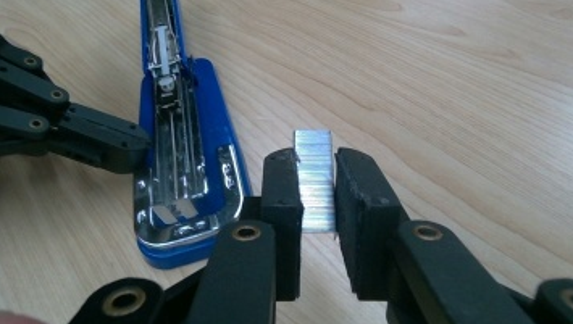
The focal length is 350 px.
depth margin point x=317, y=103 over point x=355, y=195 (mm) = 138
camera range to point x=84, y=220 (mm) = 186
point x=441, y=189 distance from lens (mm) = 172
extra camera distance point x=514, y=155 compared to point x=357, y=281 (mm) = 101
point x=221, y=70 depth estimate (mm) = 242
